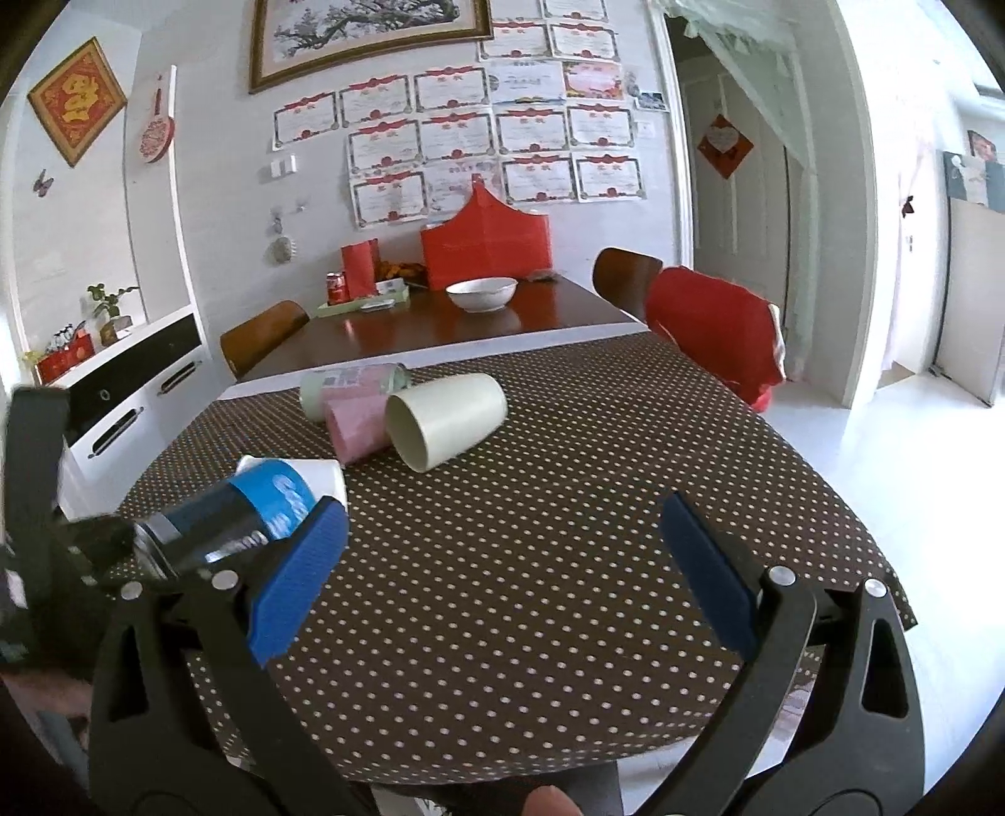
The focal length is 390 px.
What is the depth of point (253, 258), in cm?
124.7
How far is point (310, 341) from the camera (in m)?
0.859
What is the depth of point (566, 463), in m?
0.351
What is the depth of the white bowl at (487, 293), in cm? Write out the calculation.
True size ≈ 15.0 cm
Opposite edges: (450, 299), (514, 292)
Size in the image = sqrt((514 - 450)^2 + (299 - 292)^2) = 64 px
Distance from the camera = focal length * true size / size in the image = 390 * 15.0 / 64 = 91.4 cm
